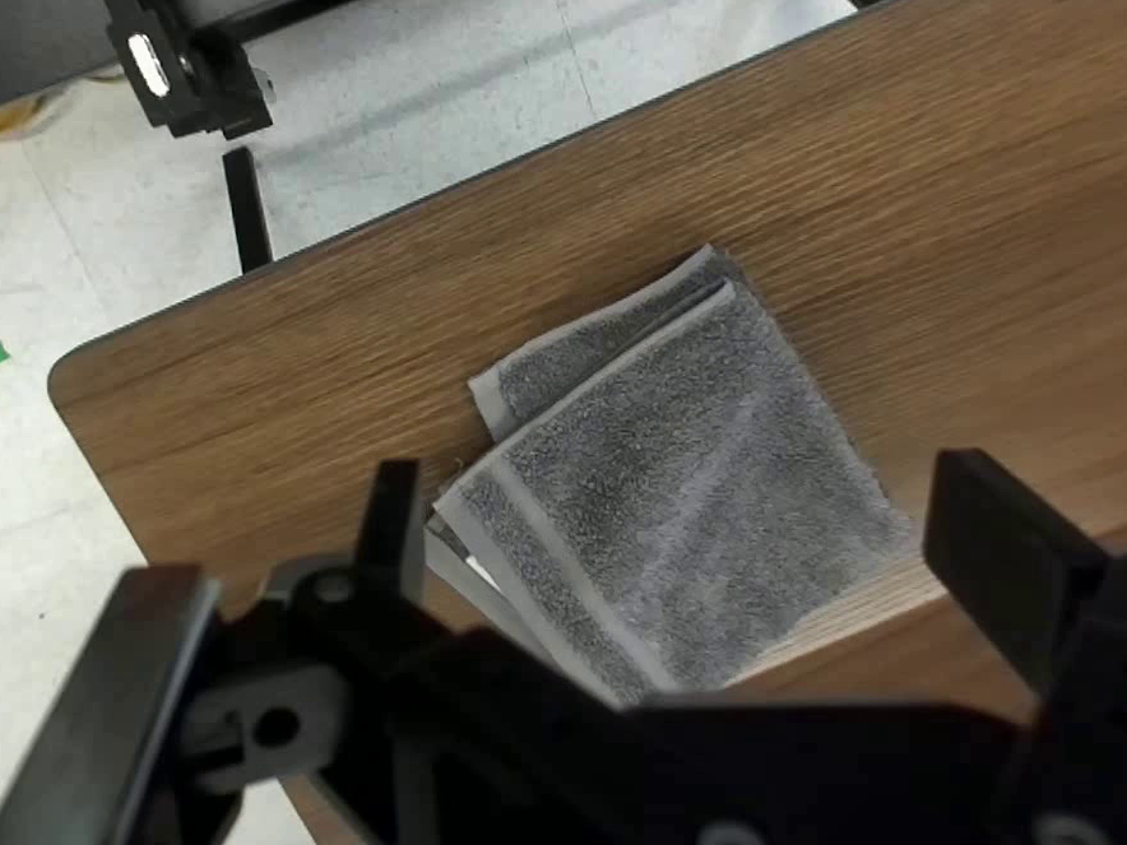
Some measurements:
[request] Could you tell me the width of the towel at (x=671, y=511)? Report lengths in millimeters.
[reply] 173 millimeters wide.
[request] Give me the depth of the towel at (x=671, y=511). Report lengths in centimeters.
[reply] The towel at (x=671, y=511) sits about 43.9 centimeters away.
